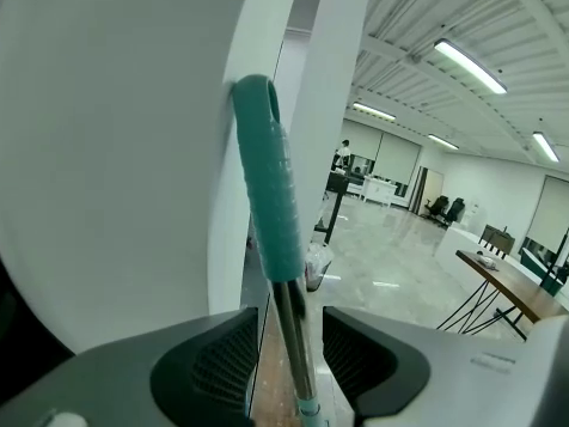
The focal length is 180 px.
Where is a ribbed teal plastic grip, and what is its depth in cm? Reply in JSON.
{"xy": [263, 140], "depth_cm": 7.1}
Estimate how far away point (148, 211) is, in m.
0.07
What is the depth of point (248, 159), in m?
0.07
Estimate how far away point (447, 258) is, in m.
2.15
